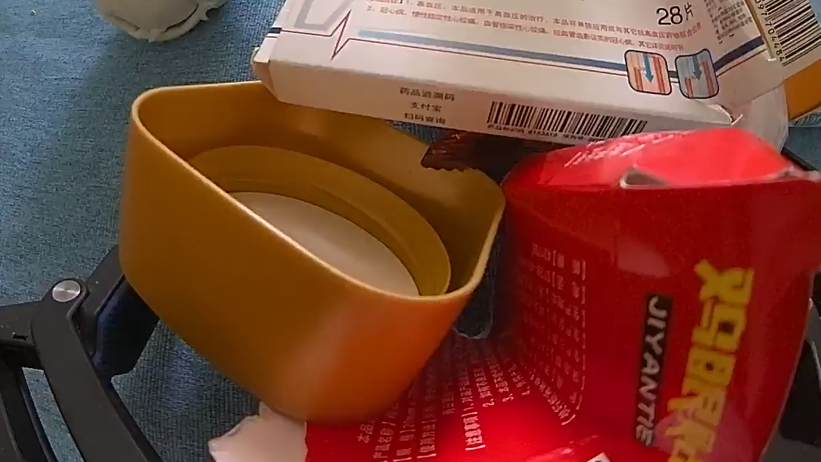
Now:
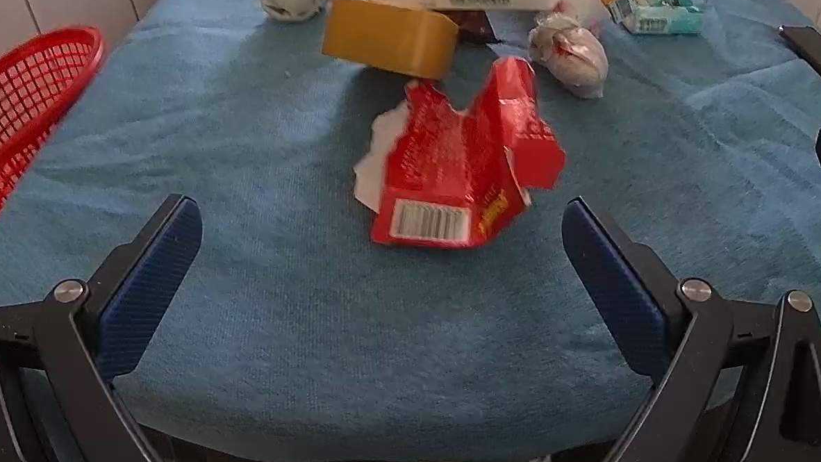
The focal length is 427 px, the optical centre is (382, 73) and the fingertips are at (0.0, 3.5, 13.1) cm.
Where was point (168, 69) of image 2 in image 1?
out of view
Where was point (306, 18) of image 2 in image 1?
[181, 33]
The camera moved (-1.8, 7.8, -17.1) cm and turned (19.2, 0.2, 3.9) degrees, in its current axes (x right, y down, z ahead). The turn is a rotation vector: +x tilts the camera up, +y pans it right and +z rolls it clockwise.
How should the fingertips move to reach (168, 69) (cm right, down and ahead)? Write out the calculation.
Same point in image 1: out of view, so can't triangulate
Depth: about 26.8 cm
Right of the camera: about -14.7 cm
Down from the camera: about -0.3 cm
Offset = (right, down, depth) - fingertips = (-14.7, -0.3, 26.8) - (0.0, 3.5, 13.1) = (-14.7, -3.8, 13.7) cm
Between the fingers? no
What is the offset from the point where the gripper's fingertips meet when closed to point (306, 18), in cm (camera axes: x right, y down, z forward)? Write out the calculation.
Same point in image 1: (181, 33)
Lens distortion: noticeable, but triangulation still works here
Without the rotation = (181, 33) rotated by (-19.2, -0.2, -3.9) degrees = (176, 193)
Disparity in y = 193 - 18 = 175 px
Pixels from centre = 193 - 73 = 120 px
Depth = (focal length * move down - pixels from centre * move ahead) / disparity = (427 * 7.8 - 120 * (-17.1)) / 175 = (3330.6 - (-2052)) / 175 = 5382.6 / 175 = 30.8 cm
Right of the camera = (x - centre x) * depth / focal length = (306 - 382) * 30.8 / 427 = -5.5 cm
Down from the camera = (y - centre y) * depth / focal length = (18 - 73) * 30.8 / 427 = -4.0 cm
Offset = (right, down, depth) - fingertips = (-5.5, -4.0, 30.8) - (0.0, 3.5, 13.1) = (-5.5, -7.5, 17.7) cm
Between the fingers? no
